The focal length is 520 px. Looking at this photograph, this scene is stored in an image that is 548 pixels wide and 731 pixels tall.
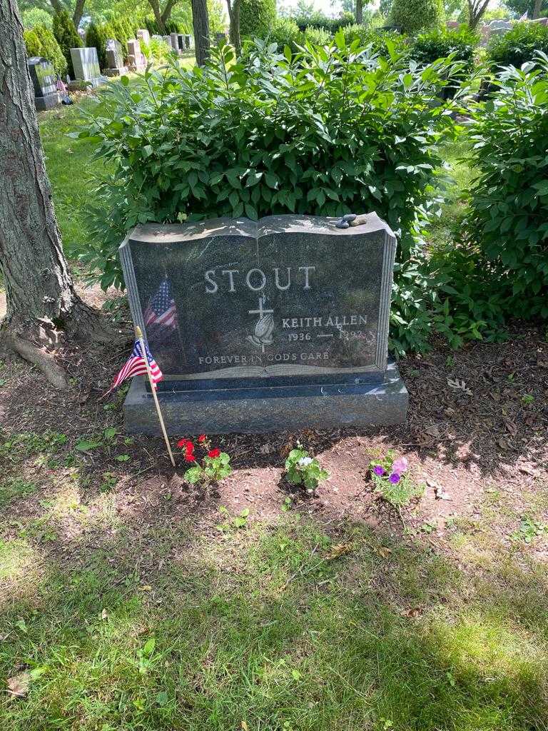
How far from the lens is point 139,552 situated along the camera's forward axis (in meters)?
2.99

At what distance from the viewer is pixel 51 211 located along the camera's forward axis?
4.19 meters

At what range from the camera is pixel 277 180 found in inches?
142

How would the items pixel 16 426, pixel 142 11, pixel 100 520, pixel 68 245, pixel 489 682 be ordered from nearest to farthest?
pixel 489 682 < pixel 100 520 < pixel 16 426 < pixel 68 245 < pixel 142 11

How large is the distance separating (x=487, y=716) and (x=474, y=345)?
10.0ft

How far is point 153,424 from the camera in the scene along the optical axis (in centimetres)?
379

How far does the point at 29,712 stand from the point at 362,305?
2906mm

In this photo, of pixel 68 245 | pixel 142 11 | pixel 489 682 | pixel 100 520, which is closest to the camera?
pixel 489 682

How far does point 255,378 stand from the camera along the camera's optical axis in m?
3.83

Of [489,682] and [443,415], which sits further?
[443,415]

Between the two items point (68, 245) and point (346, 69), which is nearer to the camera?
point (346, 69)

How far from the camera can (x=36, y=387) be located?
13.8 feet

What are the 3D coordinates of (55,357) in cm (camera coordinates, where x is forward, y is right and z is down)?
(437, -183, -7)

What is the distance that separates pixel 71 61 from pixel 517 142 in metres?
16.1

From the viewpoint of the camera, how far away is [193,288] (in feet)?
11.5

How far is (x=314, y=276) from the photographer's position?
3.52 meters

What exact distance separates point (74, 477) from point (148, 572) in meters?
0.97

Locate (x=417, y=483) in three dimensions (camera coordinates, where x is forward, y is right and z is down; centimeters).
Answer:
(338, 93, 77)

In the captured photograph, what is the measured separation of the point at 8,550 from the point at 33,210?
8.23 feet

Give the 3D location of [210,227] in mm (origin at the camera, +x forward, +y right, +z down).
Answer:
(3537, -433, -936)

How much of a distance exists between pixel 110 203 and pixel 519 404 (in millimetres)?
3509

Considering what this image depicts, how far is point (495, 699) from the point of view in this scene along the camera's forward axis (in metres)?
2.32

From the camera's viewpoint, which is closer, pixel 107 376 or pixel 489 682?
pixel 489 682
